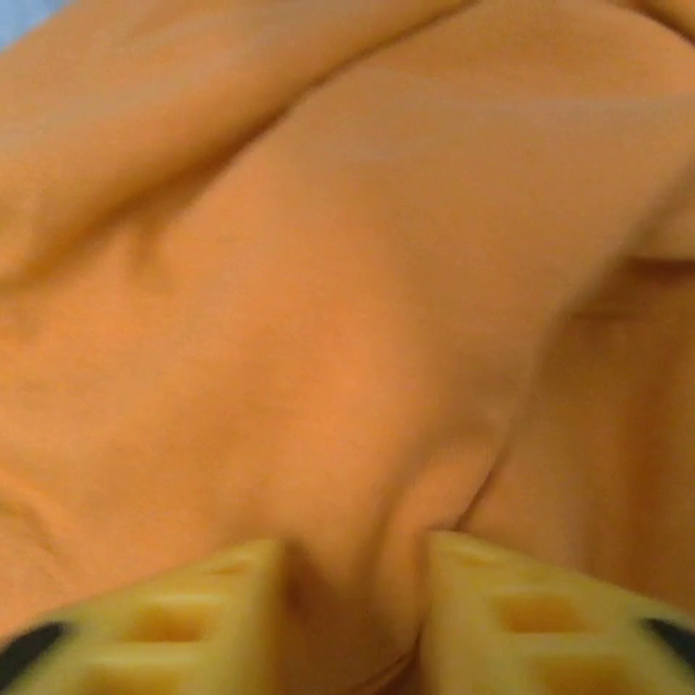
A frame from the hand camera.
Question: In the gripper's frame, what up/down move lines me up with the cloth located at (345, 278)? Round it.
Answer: up: 4cm

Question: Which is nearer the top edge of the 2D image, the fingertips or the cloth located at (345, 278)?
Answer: the cloth located at (345, 278)

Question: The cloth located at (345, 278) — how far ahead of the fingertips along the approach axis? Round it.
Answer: 3cm

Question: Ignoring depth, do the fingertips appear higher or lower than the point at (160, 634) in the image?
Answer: higher

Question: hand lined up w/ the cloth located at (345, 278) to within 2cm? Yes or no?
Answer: no

